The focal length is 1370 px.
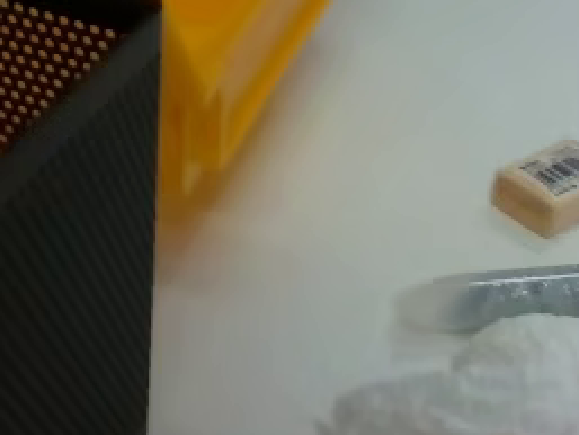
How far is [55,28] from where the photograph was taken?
0.834 ft

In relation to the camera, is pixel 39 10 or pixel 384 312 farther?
pixel 384 312

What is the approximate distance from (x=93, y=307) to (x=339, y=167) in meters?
0.16

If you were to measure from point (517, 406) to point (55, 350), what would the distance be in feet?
0.30

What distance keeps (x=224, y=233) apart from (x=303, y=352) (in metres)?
0.05

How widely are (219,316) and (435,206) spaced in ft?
0.27

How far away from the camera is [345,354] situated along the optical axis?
337 mm

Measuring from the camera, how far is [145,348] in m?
0.29

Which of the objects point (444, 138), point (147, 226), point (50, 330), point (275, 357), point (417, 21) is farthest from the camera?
point (417, 21)

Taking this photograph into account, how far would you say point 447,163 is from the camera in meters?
0.41

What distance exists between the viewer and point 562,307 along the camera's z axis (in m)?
0.35

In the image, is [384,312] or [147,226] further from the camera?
[384,312]

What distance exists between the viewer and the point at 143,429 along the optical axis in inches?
12.02

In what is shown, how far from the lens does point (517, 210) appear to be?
0.39 m

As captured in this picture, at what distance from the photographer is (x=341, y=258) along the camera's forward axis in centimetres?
36.8

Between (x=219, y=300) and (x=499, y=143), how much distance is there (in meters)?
0.12

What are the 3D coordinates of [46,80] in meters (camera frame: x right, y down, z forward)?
(-0.047, -0.026, 0.262)

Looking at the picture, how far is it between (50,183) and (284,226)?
0.16 metres

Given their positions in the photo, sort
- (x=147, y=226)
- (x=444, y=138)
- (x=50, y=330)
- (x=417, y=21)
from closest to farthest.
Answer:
1. (x=50, y=330)
2. (x=147, y=226)
3. (x=444, y=138)
4. (x=417, y=21)

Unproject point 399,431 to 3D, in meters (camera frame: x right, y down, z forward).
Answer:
(0.022, 0.043, 0.277)

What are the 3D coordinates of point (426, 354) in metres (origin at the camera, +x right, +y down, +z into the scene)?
(0.034, 0.034, 0.339)

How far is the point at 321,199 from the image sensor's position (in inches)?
15.30
